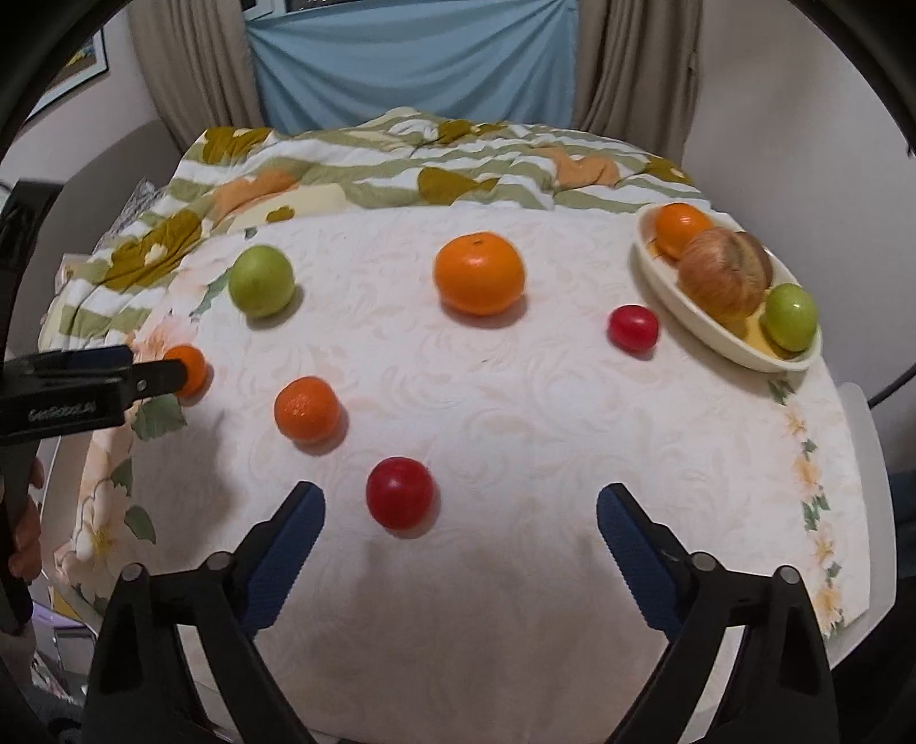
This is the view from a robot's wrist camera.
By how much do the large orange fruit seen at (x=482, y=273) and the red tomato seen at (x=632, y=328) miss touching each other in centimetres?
6
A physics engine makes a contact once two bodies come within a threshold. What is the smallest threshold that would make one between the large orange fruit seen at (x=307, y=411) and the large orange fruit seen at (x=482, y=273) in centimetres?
8
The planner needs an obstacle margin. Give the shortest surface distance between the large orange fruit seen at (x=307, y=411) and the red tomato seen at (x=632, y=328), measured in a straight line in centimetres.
17
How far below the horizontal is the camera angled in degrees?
55
